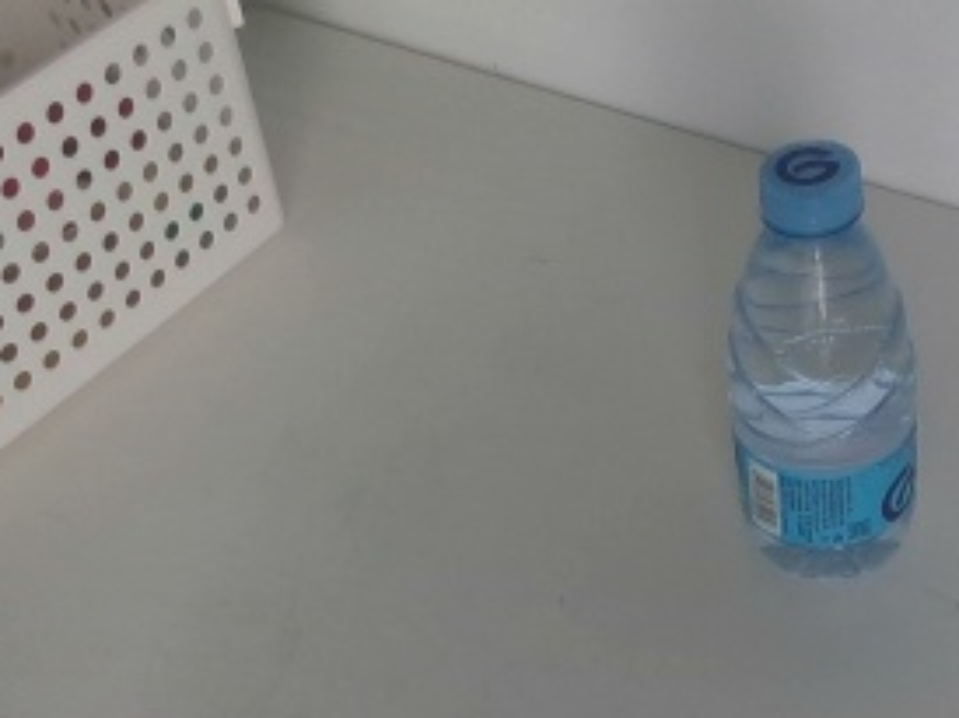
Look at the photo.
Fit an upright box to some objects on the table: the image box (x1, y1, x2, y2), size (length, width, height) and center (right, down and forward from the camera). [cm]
1. clear plastic water bottle: [728, 140, 917, 574]; [5.3, 4.6, 16.7]; [11.6, 1.6, 52.5] cm

